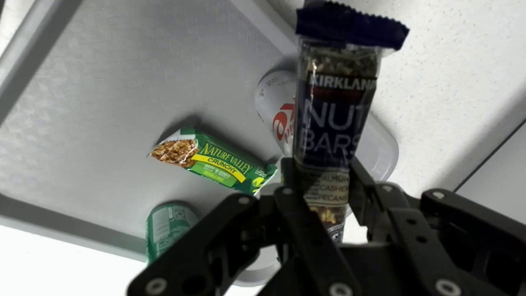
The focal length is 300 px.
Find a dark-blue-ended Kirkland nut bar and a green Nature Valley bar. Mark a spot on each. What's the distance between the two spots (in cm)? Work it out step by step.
Dark-blue-ended Kirkland nut bar: pixel (335, 111), depth ≈ 12.9 cm
Green Nature Valley bar: pixel (218, 161), depth ≈ 30.4 cm
Gap across the image ≈ 8.4 cm
Depth gap = 30.4 - 12.9 = 17.5 cm
Total distance = √(gap across the image² + depth gap²) = √(8.4² + 17.5²) = 19.4 cm
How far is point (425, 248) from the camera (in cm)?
8.4
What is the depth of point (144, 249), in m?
0.354
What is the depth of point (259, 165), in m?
0.331
